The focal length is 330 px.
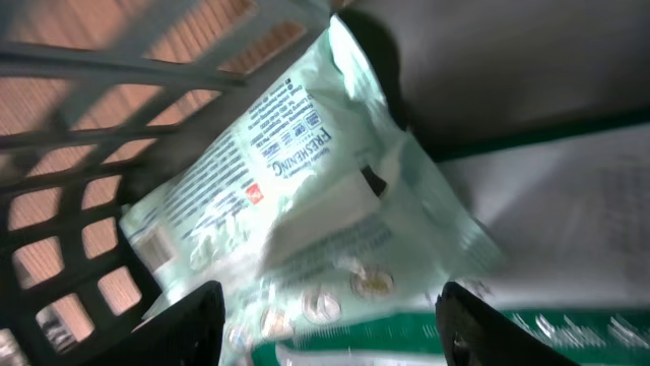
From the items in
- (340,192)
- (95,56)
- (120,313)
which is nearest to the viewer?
(95,56)

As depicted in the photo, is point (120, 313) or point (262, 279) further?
point (120, 313)

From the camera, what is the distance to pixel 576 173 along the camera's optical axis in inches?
3.30

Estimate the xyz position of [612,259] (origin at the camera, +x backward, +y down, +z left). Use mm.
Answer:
(-85, 20, -75)

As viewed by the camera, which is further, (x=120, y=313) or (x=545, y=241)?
(x=120, y=313)

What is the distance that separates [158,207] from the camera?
0.388ft

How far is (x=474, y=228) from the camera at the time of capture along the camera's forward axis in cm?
9.5

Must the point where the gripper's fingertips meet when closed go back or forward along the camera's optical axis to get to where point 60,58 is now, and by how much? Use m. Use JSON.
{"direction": "back", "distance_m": 0.037}

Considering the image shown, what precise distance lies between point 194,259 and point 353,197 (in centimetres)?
6.4

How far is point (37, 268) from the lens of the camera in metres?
0.125

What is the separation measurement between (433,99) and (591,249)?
0.058 metres

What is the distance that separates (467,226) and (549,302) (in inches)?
1.29

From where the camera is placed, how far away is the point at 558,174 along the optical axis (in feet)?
0.281

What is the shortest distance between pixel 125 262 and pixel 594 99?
186mm

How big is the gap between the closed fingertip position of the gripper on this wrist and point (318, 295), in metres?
0.004

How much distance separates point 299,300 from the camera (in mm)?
101

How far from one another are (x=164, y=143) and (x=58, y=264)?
66 mm

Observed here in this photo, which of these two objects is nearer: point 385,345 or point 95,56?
point 95,56

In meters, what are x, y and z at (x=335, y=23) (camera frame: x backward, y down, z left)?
(-0.085, -0.041, -0.002)

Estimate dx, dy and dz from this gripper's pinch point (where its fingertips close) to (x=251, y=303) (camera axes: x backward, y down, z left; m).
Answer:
(-0.013, 0.006, 0.024)

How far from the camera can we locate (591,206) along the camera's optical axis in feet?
0.276

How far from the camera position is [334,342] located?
13.0 centimetres

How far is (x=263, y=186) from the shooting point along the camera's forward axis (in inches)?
3.78

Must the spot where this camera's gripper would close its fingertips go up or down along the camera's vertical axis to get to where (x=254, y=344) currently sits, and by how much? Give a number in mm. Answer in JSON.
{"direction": "down", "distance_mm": 22}

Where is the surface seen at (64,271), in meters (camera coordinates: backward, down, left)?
(-0.133, 0.036, 0.107)

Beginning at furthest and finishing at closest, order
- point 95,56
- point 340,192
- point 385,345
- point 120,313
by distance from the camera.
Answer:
point 120,313 → point 385,345 → point 340,192 → point 95,56

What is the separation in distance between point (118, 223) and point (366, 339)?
11.8 centimetres
